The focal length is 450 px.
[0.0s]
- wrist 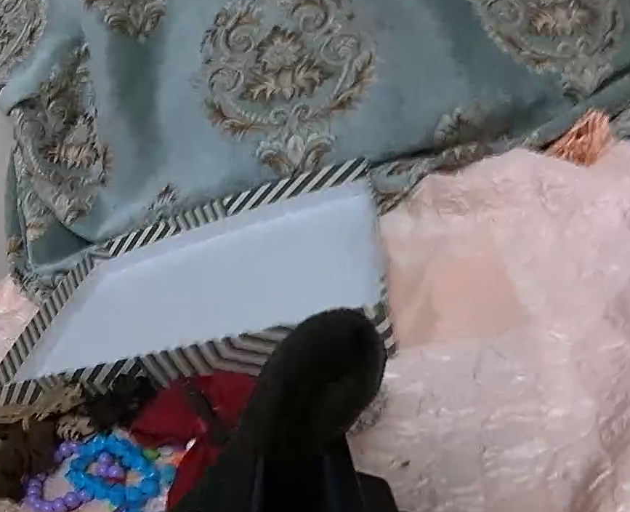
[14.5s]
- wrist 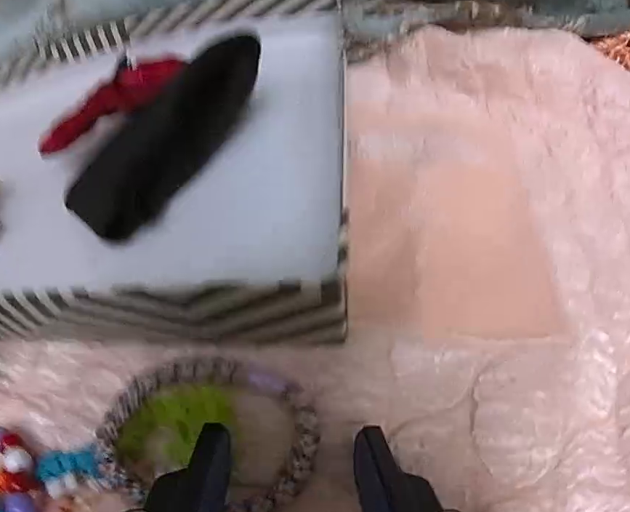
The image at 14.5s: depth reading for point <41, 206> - 201 mm
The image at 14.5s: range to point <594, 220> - 169 mm
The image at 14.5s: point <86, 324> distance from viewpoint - 132 mm
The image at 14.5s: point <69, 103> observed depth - 269 mm
